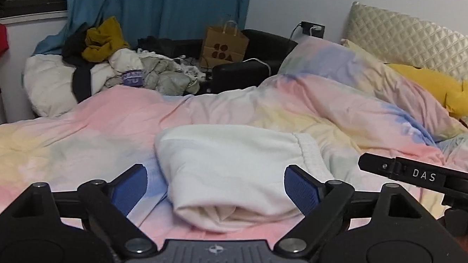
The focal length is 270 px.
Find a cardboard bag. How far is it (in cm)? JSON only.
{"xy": [224, 45], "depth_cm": 182.4}
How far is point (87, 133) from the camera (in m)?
0.625
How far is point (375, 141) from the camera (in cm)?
74.1
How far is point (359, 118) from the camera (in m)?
0.812
